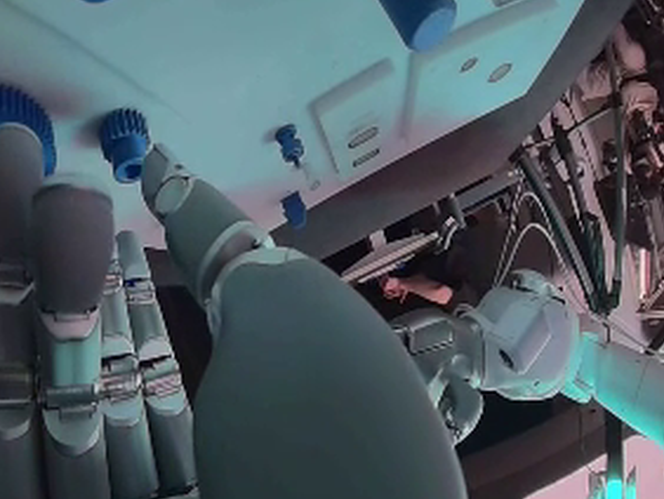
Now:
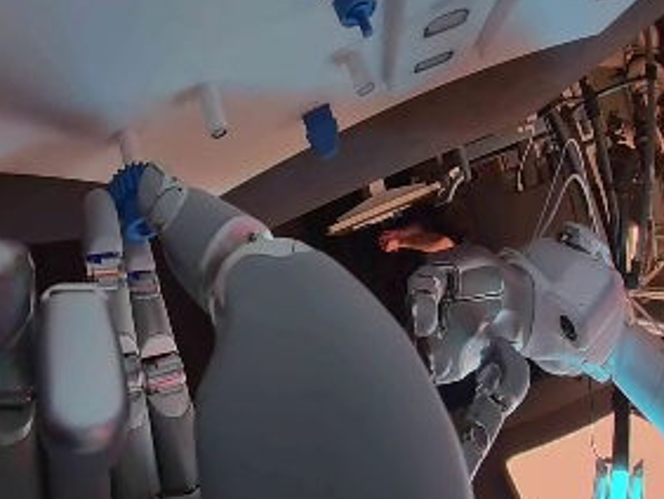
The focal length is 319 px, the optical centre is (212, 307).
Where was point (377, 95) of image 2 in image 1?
[329, 184]
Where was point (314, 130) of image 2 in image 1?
[289, 209]
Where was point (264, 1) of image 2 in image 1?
[244, 153]
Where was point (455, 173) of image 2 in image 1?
[450, 221]
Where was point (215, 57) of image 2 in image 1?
[219, 180]
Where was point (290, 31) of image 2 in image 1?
[261, 162]
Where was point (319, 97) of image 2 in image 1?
[289, 188]
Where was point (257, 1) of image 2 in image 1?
[240, 153]
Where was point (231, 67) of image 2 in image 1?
[229, 183]
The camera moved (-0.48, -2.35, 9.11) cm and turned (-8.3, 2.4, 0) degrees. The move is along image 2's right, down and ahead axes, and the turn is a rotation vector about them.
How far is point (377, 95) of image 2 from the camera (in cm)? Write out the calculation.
Match in image 1: (329, 184)
Lens distortion: too large to triangulate
Depth by eye ≈ 17.6 cm
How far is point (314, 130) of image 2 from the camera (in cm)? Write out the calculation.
Match in image 1: (289, 209)
Lens distortion: too large to triangulate
Depth by eye ≈ 17.3 cm
